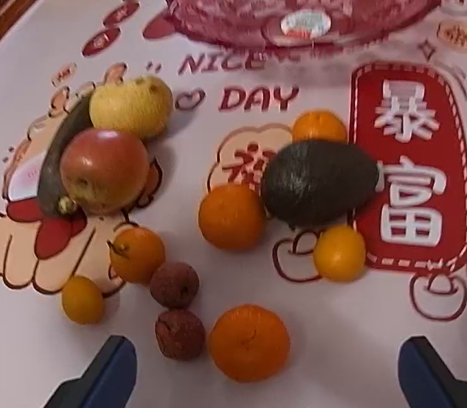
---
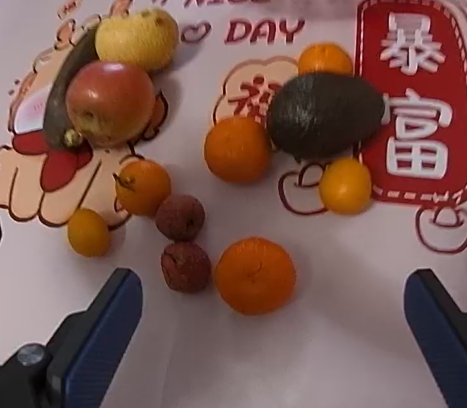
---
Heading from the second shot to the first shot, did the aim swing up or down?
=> Up
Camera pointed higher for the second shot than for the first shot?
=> No
